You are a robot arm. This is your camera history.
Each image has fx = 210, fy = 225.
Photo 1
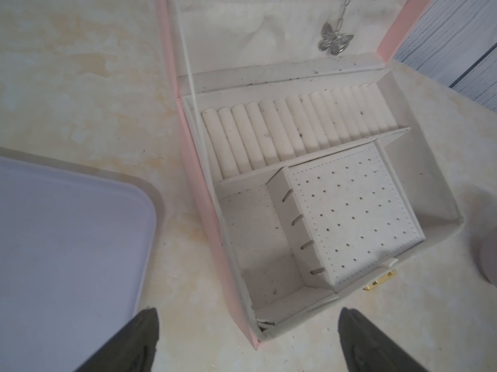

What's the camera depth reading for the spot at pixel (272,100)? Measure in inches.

8.0

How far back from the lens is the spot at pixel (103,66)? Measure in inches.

8.9

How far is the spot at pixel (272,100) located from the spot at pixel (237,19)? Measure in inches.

2.9

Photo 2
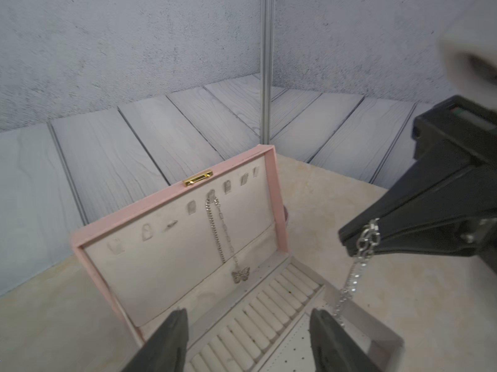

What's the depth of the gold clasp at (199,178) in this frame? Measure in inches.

8.5

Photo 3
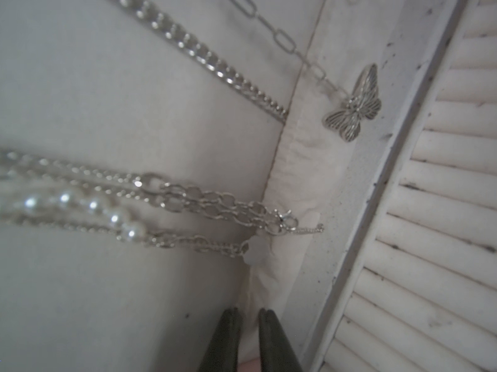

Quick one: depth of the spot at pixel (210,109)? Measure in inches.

2.5

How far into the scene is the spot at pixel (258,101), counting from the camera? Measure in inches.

2.8

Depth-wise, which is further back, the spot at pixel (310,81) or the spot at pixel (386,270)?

spot at pixel (386,270)

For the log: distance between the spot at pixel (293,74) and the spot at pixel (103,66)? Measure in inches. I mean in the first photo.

8.0

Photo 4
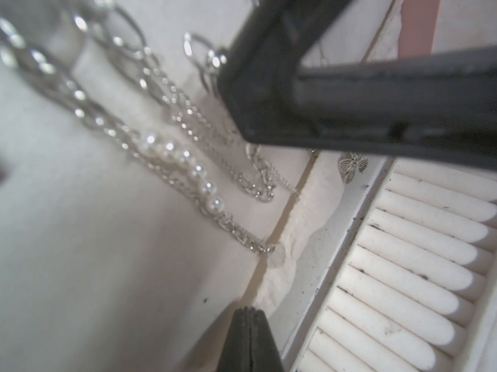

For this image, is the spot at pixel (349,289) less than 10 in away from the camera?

Yes.

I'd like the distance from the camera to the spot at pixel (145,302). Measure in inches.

2.6

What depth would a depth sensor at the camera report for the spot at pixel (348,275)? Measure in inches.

5.3

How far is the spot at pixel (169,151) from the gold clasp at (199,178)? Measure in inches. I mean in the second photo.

15.5

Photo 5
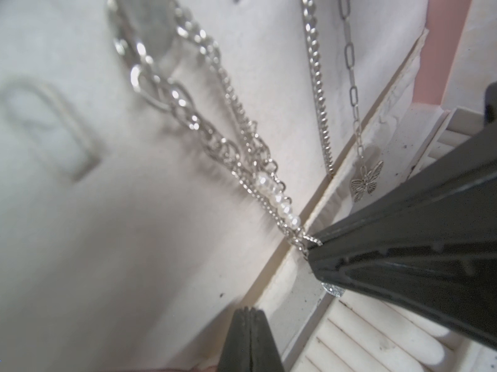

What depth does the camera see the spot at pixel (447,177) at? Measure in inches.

2.6

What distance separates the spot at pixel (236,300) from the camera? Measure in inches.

3.7

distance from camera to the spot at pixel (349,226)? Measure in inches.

3.4

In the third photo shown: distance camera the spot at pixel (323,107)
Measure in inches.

3.5

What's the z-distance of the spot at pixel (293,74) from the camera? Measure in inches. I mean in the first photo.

7.7

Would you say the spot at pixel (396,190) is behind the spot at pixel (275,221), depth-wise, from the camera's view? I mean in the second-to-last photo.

Yes.

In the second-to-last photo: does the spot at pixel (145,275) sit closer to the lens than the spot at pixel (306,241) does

Yes.

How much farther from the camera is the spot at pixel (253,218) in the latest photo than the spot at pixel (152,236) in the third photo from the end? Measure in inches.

1.0

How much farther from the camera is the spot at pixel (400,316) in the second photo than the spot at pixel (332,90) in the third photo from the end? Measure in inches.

9.6

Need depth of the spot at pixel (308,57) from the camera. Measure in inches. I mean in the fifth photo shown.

3.1

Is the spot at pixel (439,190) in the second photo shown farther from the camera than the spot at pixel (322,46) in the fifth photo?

Yes.

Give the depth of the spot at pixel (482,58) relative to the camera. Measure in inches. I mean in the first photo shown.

14.2

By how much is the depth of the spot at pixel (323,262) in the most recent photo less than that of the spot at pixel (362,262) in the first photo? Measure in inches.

3.5

